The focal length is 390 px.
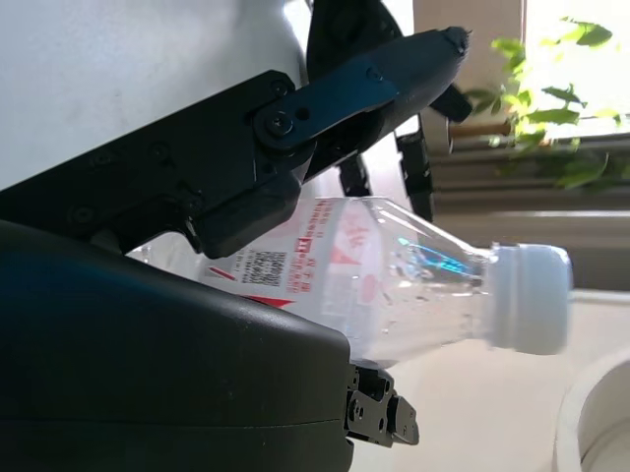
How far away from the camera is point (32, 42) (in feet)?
0.438

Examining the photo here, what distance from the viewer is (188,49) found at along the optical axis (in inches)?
7.60

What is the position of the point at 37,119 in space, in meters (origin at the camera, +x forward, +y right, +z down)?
(0.137, -0.102, -0.042)

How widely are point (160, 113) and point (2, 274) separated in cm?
15.3

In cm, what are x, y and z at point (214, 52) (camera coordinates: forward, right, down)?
(20.8, -5.9, -10.0)

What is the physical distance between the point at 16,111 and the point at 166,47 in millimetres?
76

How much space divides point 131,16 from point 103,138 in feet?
0.182

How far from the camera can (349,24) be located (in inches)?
9.68

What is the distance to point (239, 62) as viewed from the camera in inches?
8.88

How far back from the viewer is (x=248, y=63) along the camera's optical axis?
0.763 ft

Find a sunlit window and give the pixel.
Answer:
(576, 59)

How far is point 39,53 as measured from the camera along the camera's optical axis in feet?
0.445

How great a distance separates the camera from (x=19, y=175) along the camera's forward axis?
0.444 feet

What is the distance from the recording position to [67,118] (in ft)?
0.478
